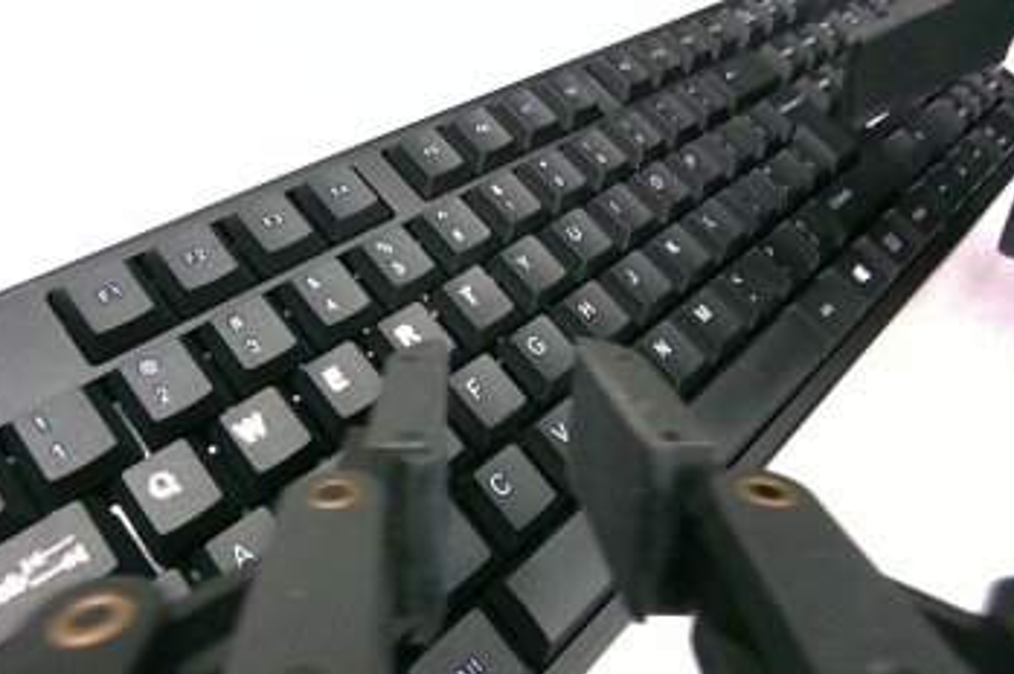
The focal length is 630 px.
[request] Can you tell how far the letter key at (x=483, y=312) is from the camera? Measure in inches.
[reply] Approx. 5.8 in
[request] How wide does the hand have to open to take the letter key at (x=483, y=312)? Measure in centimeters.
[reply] Approx. 1.6 cm
